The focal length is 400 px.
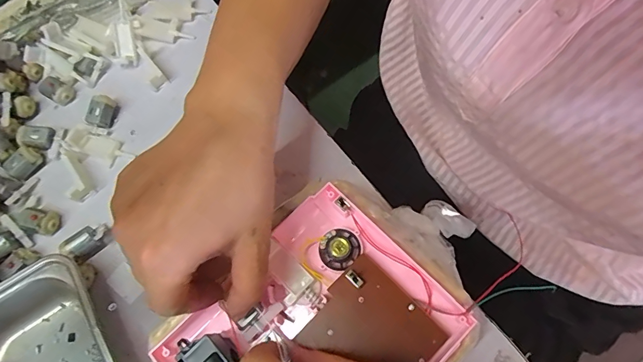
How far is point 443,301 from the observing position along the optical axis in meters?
0.263

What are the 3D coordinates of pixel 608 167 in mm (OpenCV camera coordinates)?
(151, -7, 212)

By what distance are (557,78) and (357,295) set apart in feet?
0.559

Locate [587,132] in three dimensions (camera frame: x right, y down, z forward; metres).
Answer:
(0.142, -0.026, 0.216)

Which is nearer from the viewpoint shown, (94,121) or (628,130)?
(628,130)

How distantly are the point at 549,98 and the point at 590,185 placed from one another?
0.176 feet

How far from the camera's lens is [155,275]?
19.5 centimetres

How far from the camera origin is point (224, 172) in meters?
0.206

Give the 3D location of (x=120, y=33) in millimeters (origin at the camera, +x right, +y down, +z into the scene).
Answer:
(-190, -140, 381)

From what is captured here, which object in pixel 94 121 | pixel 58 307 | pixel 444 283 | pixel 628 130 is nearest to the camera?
pixel 628 130

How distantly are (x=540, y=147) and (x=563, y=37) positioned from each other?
0.064 metres

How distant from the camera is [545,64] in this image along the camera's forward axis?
216 millimetres

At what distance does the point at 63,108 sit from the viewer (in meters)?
0.383

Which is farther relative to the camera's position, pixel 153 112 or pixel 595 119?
pixel 153 112

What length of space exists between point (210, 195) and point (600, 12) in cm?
20.8

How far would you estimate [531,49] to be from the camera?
21.8 cm

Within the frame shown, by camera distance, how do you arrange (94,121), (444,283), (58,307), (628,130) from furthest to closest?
(94,121) → (58,307) → (444,283) → (628,130)

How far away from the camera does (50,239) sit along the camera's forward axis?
0.336 meters

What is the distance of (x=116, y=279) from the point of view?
0.317 metres

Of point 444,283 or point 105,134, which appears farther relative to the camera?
point 105,134

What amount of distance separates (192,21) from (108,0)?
3.60 inches

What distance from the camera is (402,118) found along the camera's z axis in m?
0.369

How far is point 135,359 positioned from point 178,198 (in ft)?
0.550
